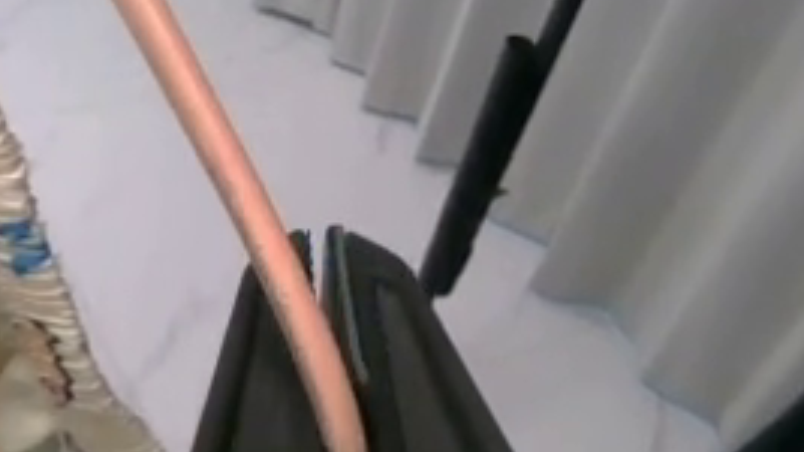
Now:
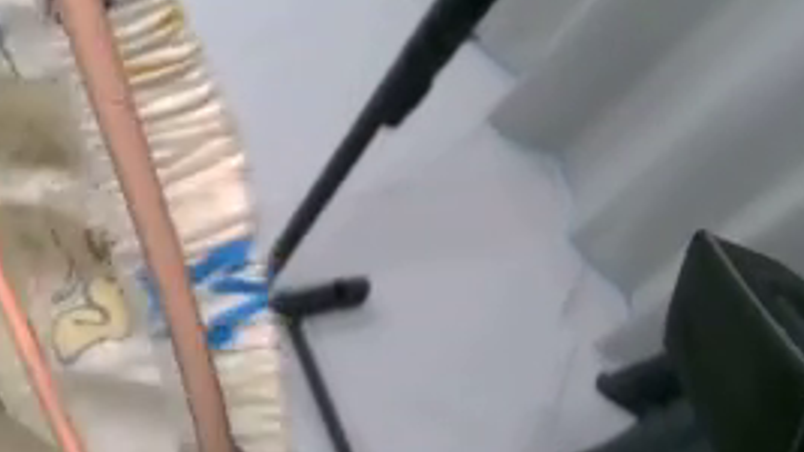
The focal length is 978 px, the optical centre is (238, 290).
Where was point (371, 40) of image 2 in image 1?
[402, 239]
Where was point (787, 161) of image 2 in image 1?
out of view
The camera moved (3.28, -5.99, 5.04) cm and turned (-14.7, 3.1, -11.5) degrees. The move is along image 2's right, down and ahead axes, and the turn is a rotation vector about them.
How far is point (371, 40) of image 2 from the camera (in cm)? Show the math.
Match in image 1: (402, 239)
Lens distortion: small
With the camera's turn undone = (402, 239) rotated by (14.7, -3.1, 11.5) degrees = (387, 12)
Shift in y = 12 − 40 = -28 px
Pixels from centre = 12 − 290 = -278 px
Depth = (focal length × move down − pixels from centre × move ahead) / shift = (978 × (-5.99) − (-278) × 5.04) / (-28) = (-5858.22 − (-1401.12)) / (-28) = -4457.1 / (-28) = 159.2 cm
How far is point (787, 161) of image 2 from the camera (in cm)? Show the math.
Match in image 1: out of view, so can't triangulate
Depth ≈ 123.8 cm
